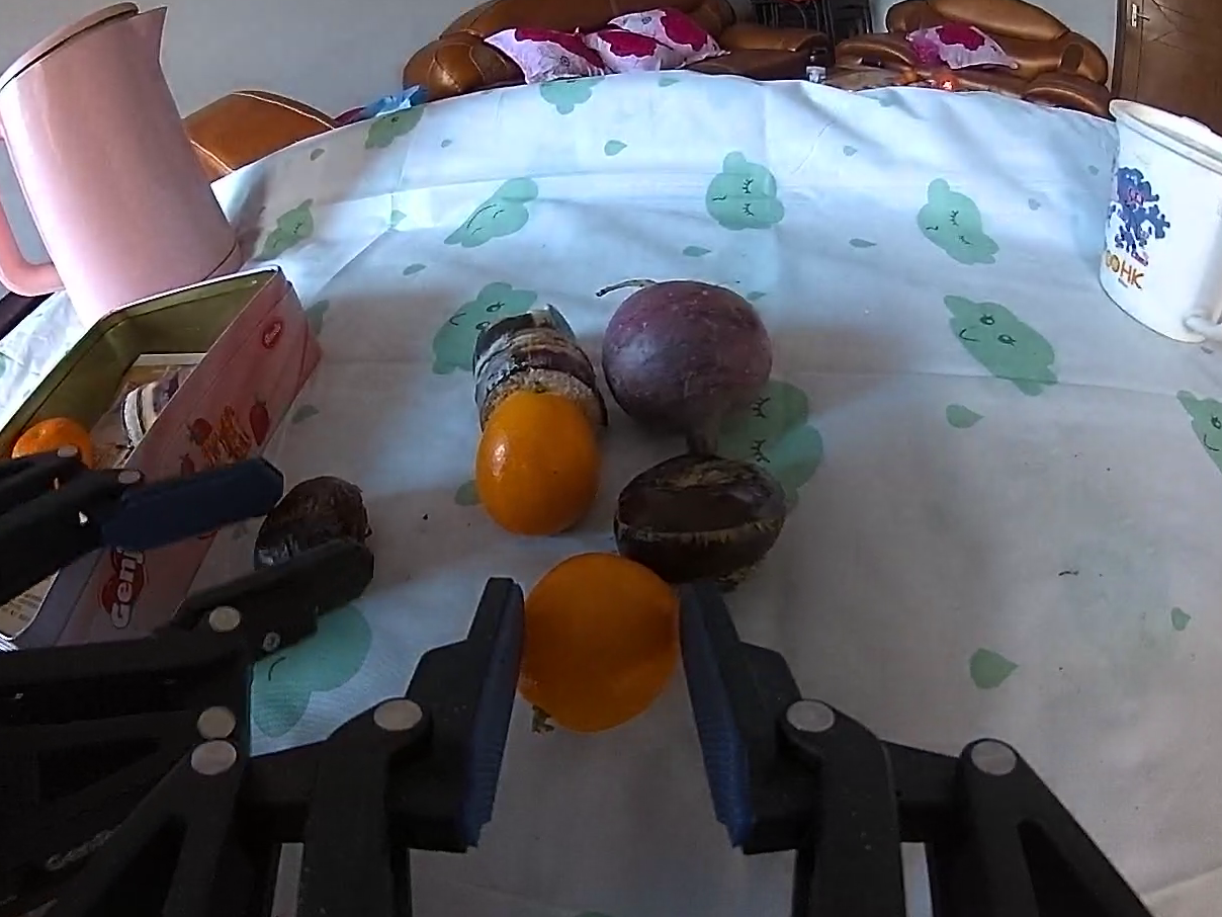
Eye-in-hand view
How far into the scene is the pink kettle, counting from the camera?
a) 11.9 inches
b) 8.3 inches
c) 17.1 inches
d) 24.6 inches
a) 11.9 inches
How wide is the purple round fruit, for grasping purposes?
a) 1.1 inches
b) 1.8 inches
b) 1.8 inches
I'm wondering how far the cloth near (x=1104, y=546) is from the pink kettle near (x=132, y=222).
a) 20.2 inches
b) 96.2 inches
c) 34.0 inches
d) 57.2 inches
a) 20.2 inches
